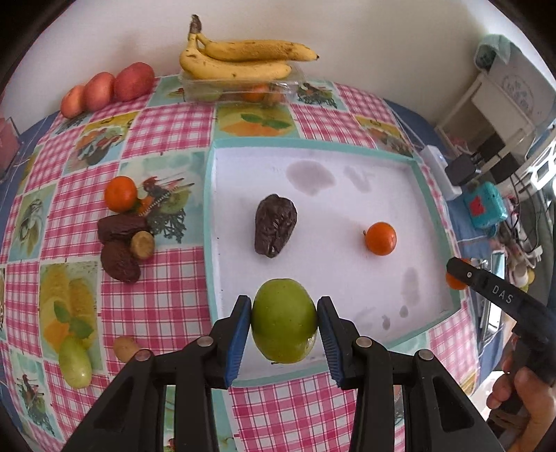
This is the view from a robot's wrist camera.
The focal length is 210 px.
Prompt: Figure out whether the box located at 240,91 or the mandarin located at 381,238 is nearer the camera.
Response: the mandarin

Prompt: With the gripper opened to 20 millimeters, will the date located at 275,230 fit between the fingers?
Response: no

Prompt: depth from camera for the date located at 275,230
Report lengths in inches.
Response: 7.3 inches

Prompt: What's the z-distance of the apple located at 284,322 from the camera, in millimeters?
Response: 101 millimeters

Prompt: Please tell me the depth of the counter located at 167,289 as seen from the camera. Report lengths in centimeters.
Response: 17.6 centimeters

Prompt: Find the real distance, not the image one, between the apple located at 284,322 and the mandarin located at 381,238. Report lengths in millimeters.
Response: 152 millimeters

